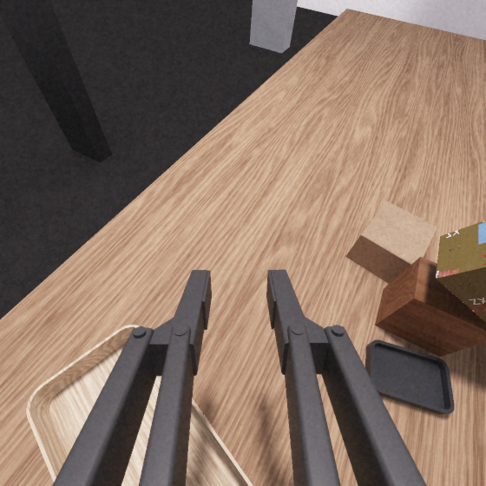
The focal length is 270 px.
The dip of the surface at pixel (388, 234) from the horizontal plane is 0 deg.
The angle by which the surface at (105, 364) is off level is 1 deg.
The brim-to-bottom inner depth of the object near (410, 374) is 0.8 cm.
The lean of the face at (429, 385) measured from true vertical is 90 deg.
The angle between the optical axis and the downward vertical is 35 deg.
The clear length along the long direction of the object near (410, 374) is 6.5 cm.
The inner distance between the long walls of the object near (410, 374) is 4.0 cm.
